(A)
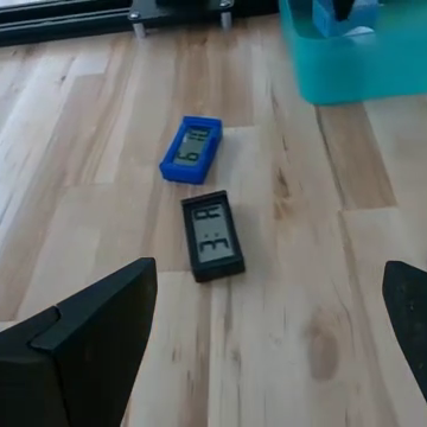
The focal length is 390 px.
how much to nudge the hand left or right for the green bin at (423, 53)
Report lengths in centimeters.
right 14.0 cm
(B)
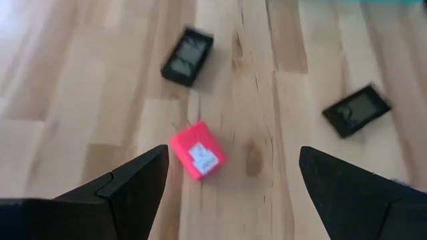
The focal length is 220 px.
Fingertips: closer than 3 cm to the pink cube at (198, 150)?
no
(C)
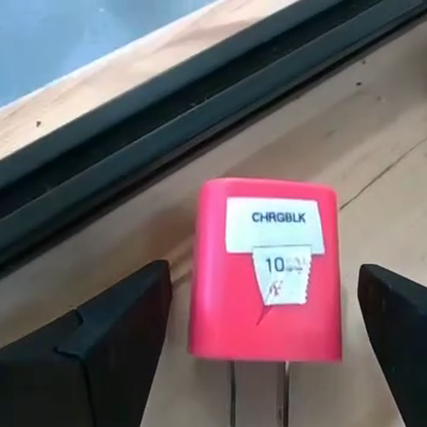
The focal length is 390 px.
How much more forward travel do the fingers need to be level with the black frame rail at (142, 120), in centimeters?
about 0.6 cm
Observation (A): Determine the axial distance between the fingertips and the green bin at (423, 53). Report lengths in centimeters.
about 23.7 cm
